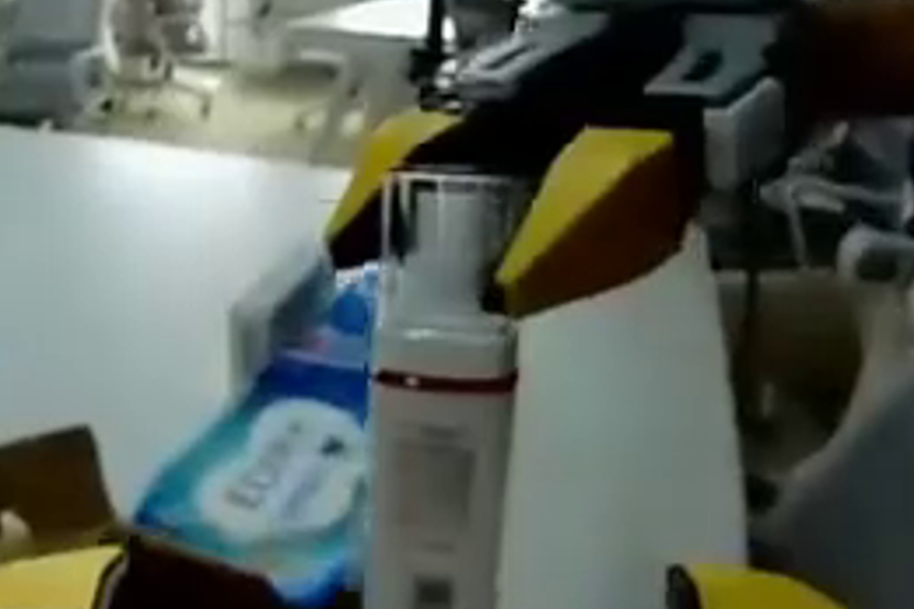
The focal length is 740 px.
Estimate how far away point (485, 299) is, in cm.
13.0
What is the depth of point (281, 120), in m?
3.970
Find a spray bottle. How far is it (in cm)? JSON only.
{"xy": [446, 355], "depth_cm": 13.3}
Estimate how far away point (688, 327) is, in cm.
58.1
